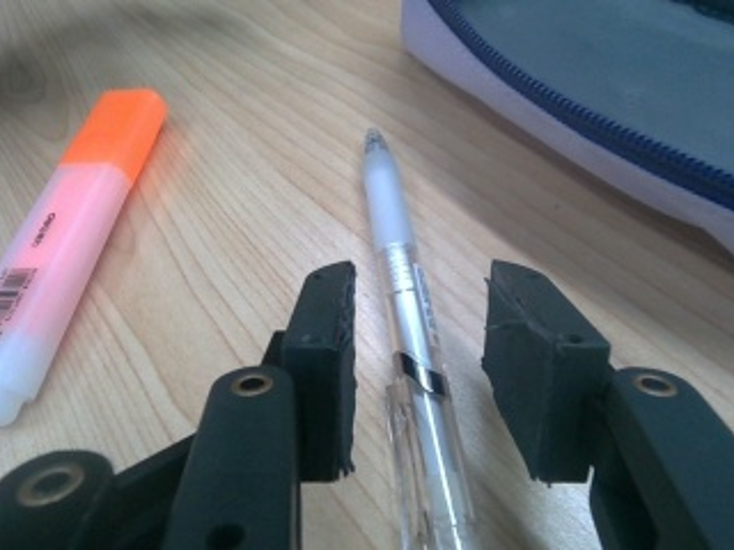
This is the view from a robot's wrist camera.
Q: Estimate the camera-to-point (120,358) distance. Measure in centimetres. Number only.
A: 13.6
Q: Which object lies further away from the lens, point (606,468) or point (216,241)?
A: point (216,241)
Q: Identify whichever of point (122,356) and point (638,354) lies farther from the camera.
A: point (122,356)
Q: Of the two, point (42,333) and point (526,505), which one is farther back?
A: point (42,333)
